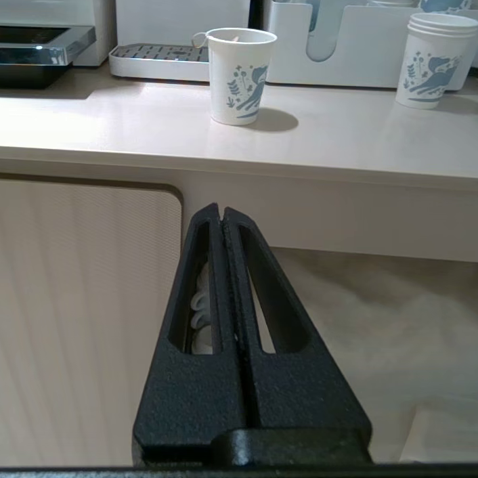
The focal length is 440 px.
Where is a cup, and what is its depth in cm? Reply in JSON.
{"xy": [241, 45], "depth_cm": 43.0}
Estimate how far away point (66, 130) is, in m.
0.469
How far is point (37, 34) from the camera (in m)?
0.562
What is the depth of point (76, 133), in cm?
46.3
